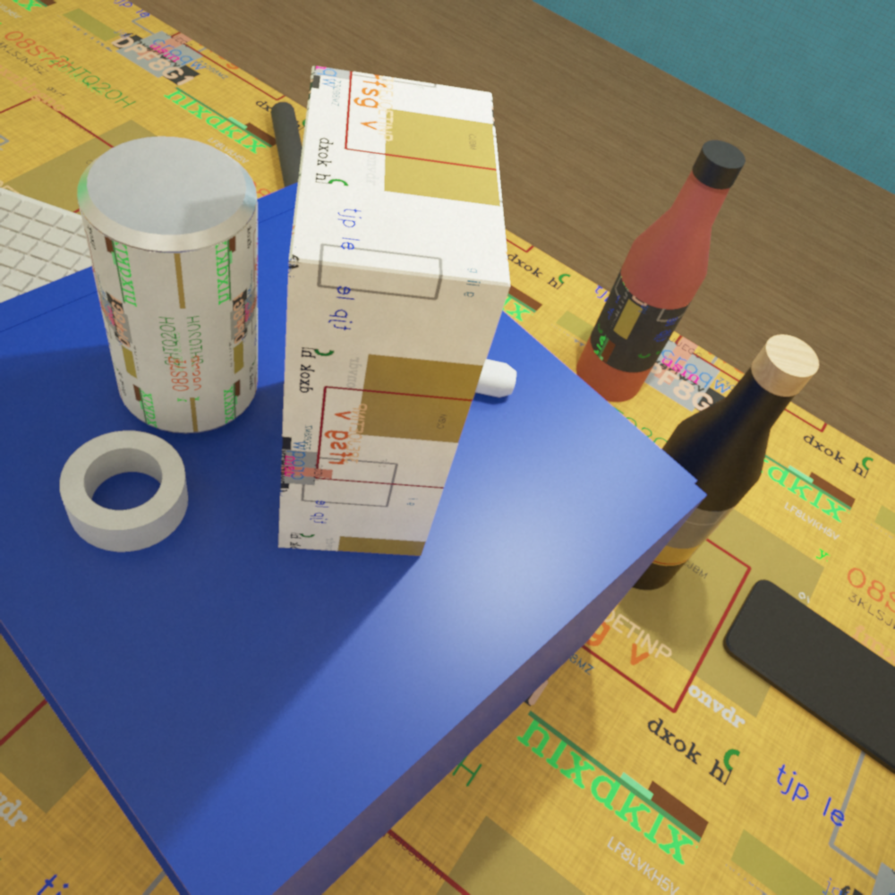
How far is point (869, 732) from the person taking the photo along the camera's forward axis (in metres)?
0.580

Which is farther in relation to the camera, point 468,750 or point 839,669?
point 839,669

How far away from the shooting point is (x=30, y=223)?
701 mm

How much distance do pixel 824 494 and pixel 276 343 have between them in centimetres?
49.8

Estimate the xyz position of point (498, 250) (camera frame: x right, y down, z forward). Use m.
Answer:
(0.015, -0.060, 0.255)

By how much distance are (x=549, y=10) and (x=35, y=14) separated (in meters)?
2.291

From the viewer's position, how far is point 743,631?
1.997 ft

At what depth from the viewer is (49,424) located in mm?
391

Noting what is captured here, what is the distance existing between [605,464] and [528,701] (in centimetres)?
20.3

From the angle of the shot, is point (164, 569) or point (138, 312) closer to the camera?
point (138, 312)

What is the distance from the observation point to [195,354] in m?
0.354

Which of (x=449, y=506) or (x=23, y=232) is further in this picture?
(x=23, y=232)

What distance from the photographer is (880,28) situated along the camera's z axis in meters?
2.289

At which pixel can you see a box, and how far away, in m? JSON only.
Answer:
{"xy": [386, 306], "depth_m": 0.254}

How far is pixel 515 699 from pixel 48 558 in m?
0.263

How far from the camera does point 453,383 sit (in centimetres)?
28.4

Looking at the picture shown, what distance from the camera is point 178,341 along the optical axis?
34.5 cm

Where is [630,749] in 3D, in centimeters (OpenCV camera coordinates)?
(12.0, 19.9, 55.1)
